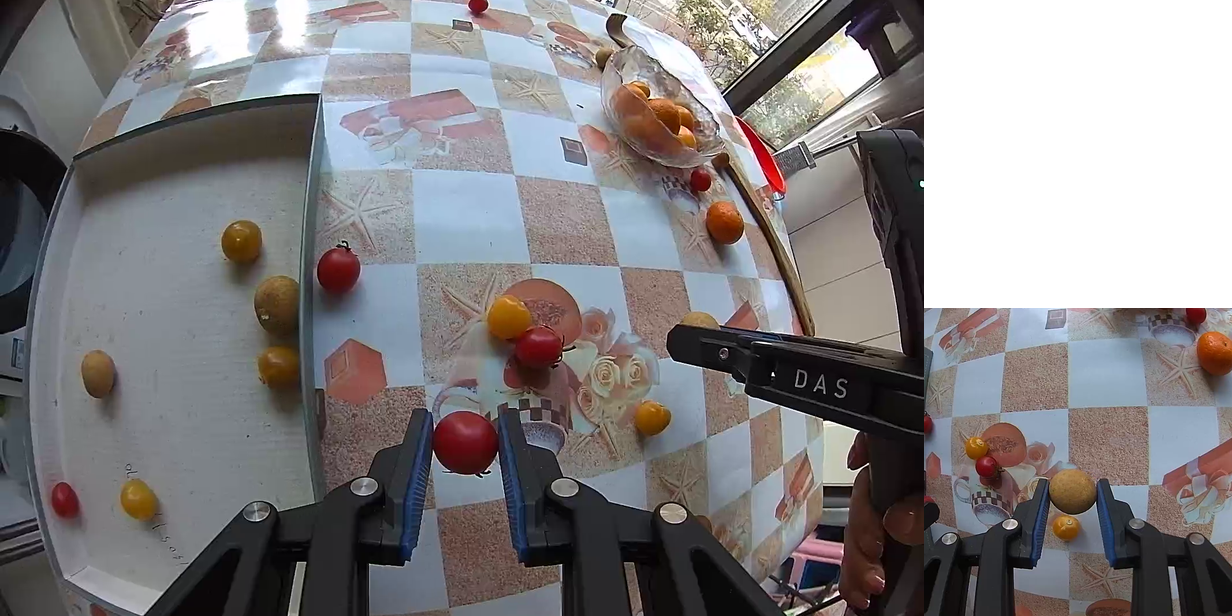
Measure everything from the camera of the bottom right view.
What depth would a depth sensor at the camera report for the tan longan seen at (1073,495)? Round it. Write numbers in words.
Ten centimetres.
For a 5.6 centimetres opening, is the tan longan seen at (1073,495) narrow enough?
Yes.
